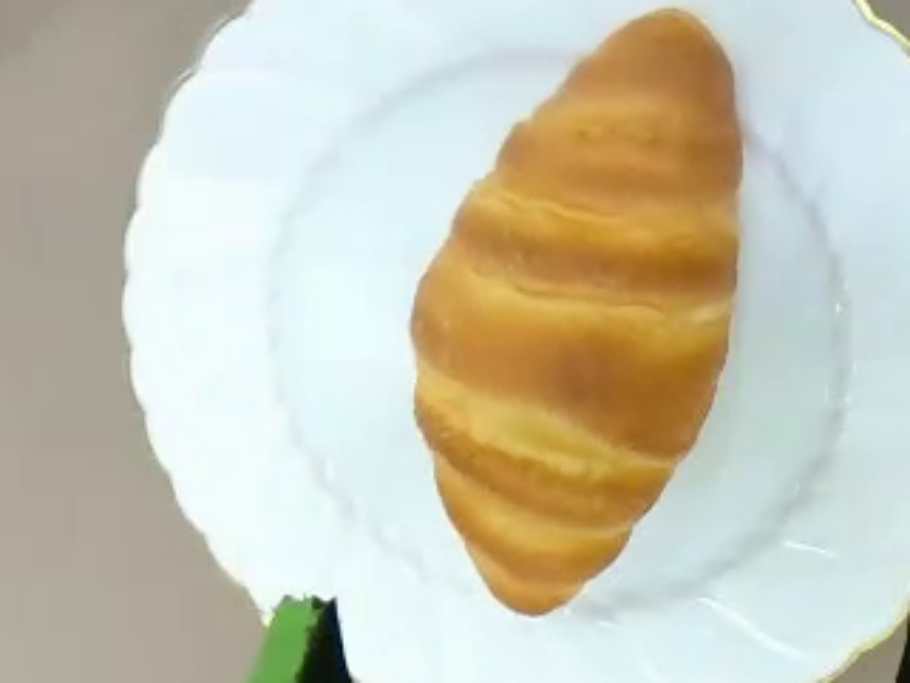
The length of the croissant is about twelve centimetres.
As the crow flies, the croissant at <571, 313> to the round white plate at <333, 123> is eight centimetres.
Edge to edge, the croissant spans six centimetres.
From where the picture was taken, the croissant is about twenty centimetres away.
The z-distance from the camera to the round white plate is twenty-three centimetres.
